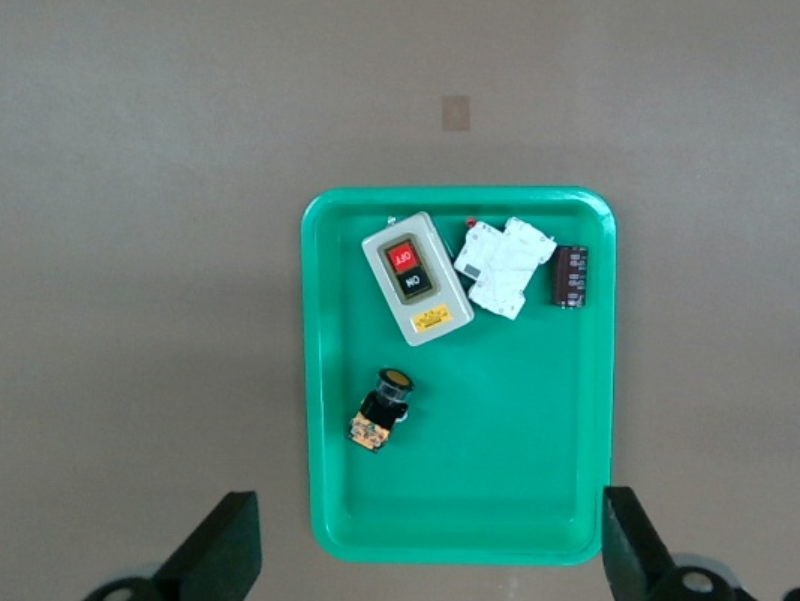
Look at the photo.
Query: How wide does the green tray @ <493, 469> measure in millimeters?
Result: Just about 260 millimeters.
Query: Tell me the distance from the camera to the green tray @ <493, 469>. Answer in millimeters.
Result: The camera is 530 millimeters from the green tray @ <493, 469>.
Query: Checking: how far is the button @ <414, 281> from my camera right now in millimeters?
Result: Roughly 461 millimeters from the viewpoint.
